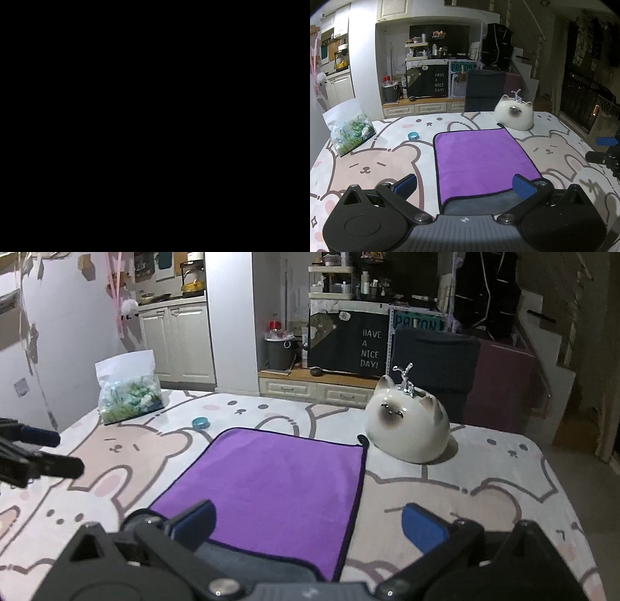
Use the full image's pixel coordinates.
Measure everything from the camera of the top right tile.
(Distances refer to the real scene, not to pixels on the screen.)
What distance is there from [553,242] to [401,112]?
7.426 feet

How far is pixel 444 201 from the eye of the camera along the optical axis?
0.303 metres

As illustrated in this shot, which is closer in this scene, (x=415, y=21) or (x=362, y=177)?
(x=362, y=177)

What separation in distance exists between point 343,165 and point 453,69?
1.886 metres

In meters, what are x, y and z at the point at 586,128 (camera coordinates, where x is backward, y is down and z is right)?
(-2.052, -0.256, 2.352)

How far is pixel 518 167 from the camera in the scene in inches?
15.83

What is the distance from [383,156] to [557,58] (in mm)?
3368

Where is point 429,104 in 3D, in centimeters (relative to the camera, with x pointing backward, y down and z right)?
(-205.7, -54.9, -52.1)

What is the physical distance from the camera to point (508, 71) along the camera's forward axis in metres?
1.973

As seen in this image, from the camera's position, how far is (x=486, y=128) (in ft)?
1.861

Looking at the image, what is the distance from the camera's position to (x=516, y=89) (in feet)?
6.567

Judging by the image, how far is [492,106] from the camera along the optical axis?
1.390 m

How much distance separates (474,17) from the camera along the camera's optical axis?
1.401 meters

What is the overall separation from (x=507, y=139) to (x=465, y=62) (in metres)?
1.741

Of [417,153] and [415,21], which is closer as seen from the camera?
[417,153]

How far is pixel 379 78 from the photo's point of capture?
5.375 feet

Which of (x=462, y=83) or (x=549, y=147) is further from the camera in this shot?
(x=462, y=83)
